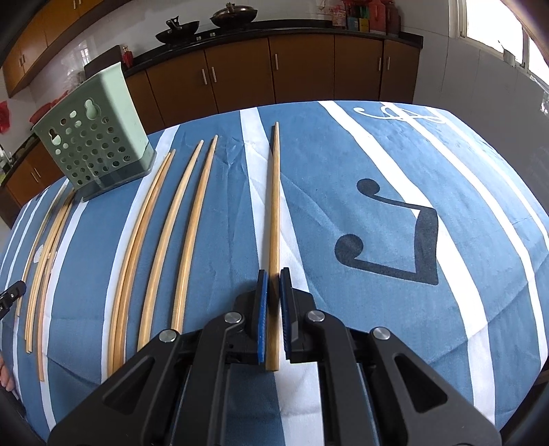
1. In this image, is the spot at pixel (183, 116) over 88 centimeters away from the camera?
yes
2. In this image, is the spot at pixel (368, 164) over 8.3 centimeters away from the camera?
yes
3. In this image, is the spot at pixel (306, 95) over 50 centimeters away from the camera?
yes
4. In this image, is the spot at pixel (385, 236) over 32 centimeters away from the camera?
no
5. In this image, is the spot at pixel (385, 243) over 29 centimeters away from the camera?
no
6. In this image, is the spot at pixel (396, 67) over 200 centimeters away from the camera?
no
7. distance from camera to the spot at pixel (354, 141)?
roughly 22.3 centimeters
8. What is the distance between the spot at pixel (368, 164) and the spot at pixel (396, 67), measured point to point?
roughly 154.5 centimeters
